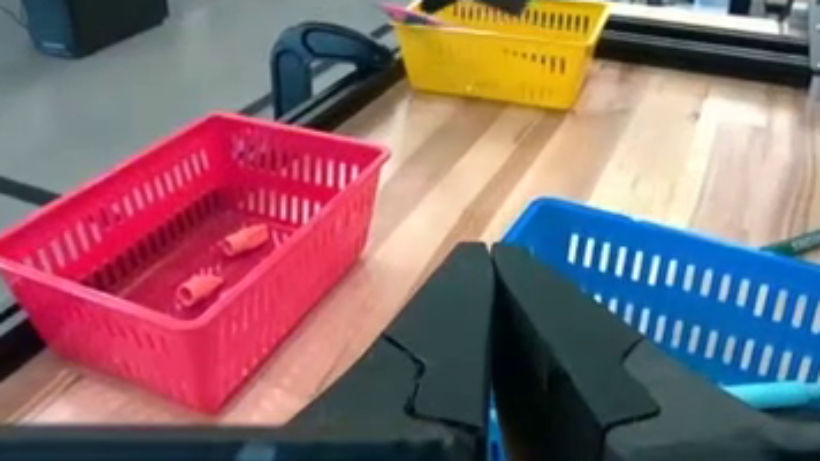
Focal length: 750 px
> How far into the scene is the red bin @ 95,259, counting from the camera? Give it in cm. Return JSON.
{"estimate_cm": 34.0}
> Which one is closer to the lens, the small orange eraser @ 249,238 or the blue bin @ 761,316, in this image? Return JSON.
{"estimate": "blue bin"}
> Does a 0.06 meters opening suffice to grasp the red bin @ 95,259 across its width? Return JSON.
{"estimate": false}
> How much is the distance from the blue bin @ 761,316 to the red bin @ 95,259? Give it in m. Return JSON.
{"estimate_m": 0.288}
